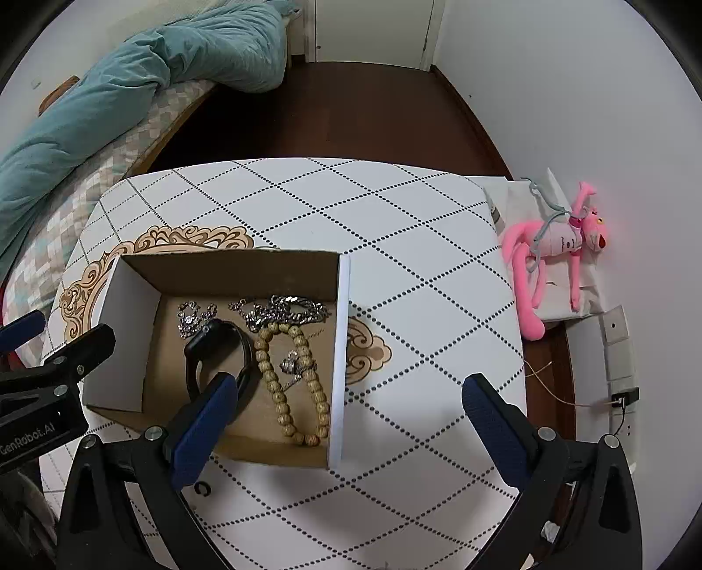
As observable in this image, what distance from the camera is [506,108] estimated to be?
76.8cm

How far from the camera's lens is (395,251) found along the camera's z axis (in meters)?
0.24

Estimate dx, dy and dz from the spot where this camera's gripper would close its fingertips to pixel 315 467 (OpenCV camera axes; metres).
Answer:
(-0.017, 0.044, -0.019)

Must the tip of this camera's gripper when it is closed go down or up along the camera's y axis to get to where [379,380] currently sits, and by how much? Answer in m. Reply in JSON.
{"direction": "down", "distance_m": 0.026}

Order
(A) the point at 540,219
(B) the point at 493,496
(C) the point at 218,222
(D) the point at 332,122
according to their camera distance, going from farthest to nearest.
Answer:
(D) the point at 332,122, (A) the point at 540,219, (C) the point at 218,222, (B) the point at 493,496

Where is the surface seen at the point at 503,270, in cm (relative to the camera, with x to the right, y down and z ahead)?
(15.6, -2.8, 24.2)

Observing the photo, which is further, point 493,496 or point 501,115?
point 501,115

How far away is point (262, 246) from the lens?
0.784ft

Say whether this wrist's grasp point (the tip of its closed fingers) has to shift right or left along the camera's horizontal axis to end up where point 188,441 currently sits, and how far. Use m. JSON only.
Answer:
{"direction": "left", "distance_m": 0.049}

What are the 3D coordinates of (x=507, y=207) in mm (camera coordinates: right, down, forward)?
(422, -240, 601)

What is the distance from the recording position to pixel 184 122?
1.737 ft

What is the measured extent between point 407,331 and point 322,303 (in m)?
0.07

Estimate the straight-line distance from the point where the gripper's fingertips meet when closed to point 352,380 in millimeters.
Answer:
72

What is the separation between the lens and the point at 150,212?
0.25m

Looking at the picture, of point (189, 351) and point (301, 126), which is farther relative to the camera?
point (301, 126)

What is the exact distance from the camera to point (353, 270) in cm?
23.3

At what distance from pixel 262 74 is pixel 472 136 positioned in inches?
40.29

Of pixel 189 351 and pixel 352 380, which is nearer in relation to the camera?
pixel 189 351

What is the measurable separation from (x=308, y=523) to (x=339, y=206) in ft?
0.94

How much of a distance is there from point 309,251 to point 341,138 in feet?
3.46

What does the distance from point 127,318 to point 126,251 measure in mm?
129

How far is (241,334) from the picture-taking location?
0.594ft

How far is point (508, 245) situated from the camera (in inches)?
21.11

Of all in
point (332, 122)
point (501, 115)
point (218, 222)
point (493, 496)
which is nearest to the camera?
point (493, 496)

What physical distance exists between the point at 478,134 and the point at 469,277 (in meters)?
1.25

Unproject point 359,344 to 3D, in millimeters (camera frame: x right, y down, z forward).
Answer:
(8, 36, 208)

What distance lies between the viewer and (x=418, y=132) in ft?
3.46
